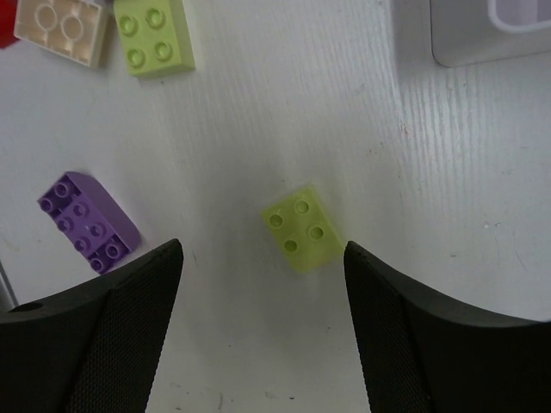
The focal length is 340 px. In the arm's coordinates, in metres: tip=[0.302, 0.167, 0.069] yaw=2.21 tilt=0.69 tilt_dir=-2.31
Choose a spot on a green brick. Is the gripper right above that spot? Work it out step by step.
Green brick: pixel (297, 221)
Going straight down, the gripper lands at: (274, 228)
Gap right in the image ≈ 0.013 m
Gap up in the image ≈ 0.004 m
Image right, in the arm's axes = (cos(yaw), sin(yaw)) = (cos(2.21), sin(2.21)) = (-0.597, 0.803)
Image up, in the arm's axes = (-sin(yaw), cos(yaw)) = (-0.803, -0.597)
Move = gap right · image right + gap up · image up = 0.013 · (-0.597, 0.803) + 0.004 · (-0.803, -0.597) = (-0.011, 0.008) m
Goal = tip + move = (0.302, 0.167) + (-0.011, 0.008) = (0.291, 0.175) m
Distance to move = √((-0.011)² + 0.008²) = 0.014 m
Lined up (within 0.02 m)? 0.014 < 0.02, so yes
